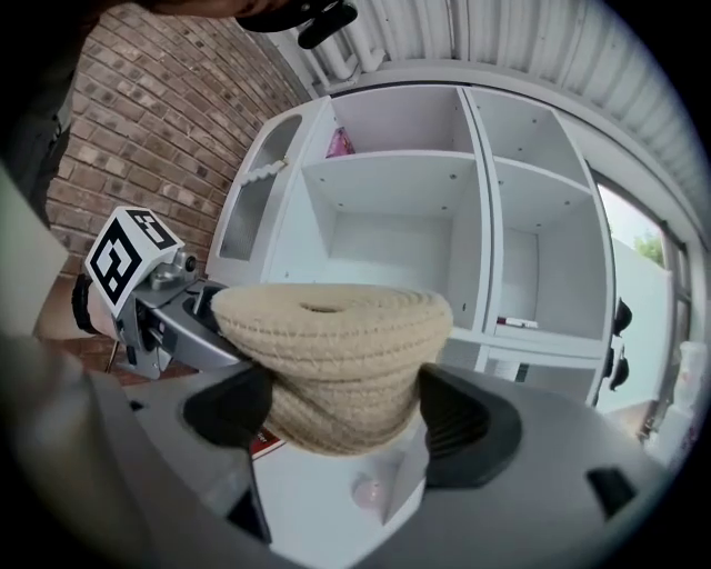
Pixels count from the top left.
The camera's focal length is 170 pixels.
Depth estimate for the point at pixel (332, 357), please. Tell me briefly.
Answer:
The point at pixel (332, 357) sits about 51 mm away.
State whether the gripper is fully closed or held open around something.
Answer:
Held open around an object
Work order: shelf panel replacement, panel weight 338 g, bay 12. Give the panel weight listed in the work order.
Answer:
The panel weight listed is 338 g.
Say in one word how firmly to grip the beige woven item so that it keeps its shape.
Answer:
Gently
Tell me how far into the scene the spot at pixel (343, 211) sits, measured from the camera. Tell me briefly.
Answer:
569 mm.
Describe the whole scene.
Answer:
A gripper holds a beige, coiled-rope item in front of a mostly empty white shelving unit. A brick wall is on the left, with a black-and-white marker cube in front of it, and a bright window or opening is on the right.
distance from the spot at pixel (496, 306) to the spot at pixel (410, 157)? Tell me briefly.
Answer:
Around 305 mm, point to point.
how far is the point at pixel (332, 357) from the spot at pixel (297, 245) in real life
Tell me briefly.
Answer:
approx 409 mm
